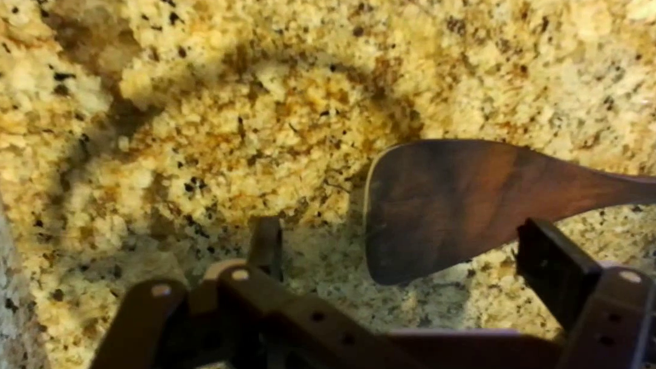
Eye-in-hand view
How far from the camera would you say the surface at x=630, y=115 is? It's about 23.2 cm away.
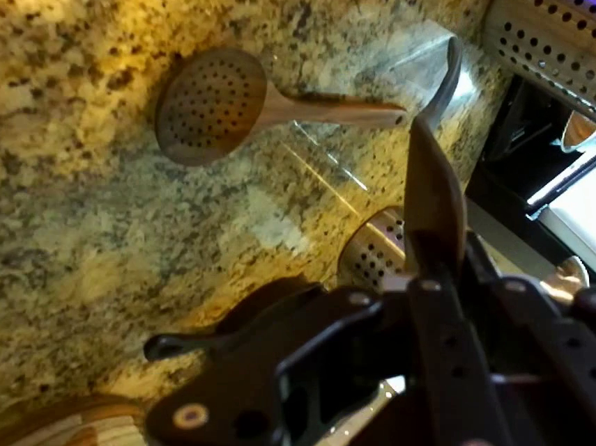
How far from the camera would you say the surface at x=202, y=213 is? It's about 40.6 cm away.
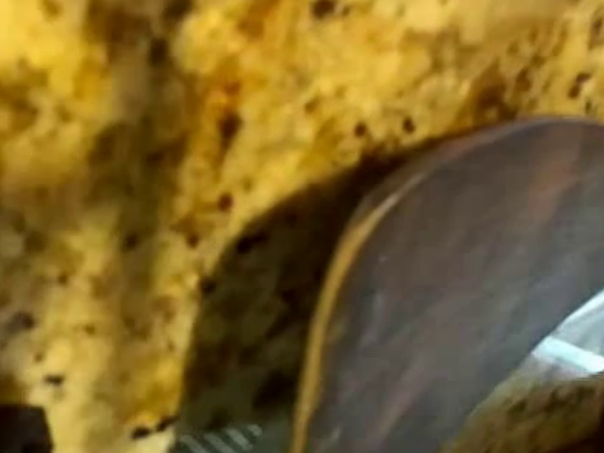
How far from the camera would you say the surface at x=439, y=335 is? It's about 19.7 cm away.
